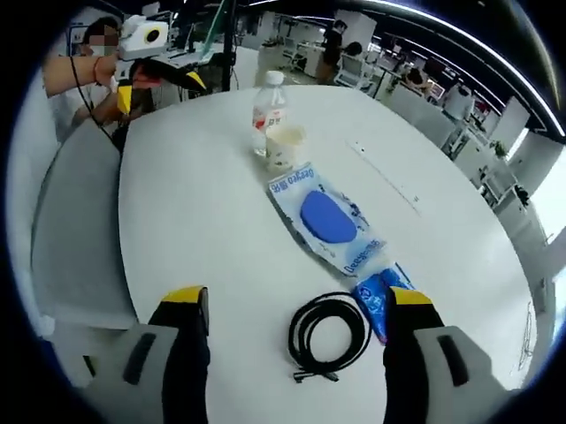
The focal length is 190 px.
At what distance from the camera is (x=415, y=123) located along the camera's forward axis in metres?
0.827

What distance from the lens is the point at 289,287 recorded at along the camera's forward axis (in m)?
0.237

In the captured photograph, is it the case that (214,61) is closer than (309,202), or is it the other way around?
(309,202)

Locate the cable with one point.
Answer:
(328, 334)

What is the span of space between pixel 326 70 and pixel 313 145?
133.93 inches

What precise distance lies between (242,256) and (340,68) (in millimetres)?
2947

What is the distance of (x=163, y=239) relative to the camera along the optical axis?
9.34 inches

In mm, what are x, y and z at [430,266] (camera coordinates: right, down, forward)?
(279, 123, 289)

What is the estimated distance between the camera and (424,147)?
643 millimetres

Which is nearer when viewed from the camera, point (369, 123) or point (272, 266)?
point (272, 266)

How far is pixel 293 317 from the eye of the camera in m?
0.210

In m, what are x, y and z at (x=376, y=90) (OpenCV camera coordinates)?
(1.563, -2.172, 2.757)

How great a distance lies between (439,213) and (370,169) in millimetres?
234

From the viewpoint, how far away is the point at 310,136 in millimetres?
468

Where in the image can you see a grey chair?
(74,230)

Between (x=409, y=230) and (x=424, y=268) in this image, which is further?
(x=409, y=230)

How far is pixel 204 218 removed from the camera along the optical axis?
0.275 m

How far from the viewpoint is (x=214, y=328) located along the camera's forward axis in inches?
7.21

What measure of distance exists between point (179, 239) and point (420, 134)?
1.037 meters

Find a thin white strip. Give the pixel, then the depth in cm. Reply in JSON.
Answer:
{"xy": [386, 175], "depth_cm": 43.1}

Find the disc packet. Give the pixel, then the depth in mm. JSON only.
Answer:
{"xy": [325, 217], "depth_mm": 305}
